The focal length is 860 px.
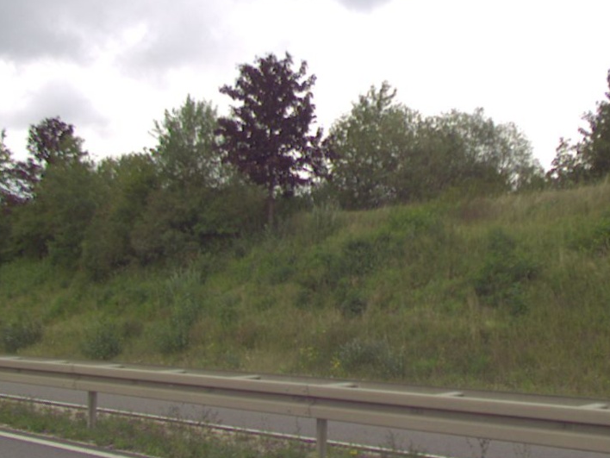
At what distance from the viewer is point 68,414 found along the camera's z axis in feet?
39.7

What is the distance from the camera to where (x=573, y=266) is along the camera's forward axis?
23483mm

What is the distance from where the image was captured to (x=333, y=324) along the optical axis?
26.4 metres

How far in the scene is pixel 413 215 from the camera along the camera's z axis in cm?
3291

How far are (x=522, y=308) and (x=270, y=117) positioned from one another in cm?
1797

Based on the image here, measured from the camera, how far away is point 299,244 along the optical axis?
116 ft

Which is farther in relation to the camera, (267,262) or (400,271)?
(267,262)

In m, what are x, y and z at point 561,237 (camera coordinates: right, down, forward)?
(8.02, 0.26, 26.59)

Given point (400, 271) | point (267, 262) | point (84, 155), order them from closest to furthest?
point (400, 271), point (267, 262), point (84, 155)

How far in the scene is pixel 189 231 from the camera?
38954mm

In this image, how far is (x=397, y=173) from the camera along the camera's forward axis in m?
40.2

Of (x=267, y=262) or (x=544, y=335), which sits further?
(x=267, y=262)

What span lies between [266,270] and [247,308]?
302 cm

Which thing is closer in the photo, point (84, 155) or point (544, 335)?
point (544, 335)

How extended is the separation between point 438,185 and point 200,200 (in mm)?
10876

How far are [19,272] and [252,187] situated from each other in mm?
17971

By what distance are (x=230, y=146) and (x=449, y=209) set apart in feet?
36.4

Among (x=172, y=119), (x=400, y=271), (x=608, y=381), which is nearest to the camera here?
(x=608, y=381)

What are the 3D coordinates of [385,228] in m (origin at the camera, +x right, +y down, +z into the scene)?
(3.02, -0.03, 32.12)

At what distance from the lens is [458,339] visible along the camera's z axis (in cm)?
2335

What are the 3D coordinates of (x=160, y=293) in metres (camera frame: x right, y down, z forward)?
(-5.86, 2.59, 35.25)

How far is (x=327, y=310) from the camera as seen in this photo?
2853cm

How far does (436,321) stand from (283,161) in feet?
56.6
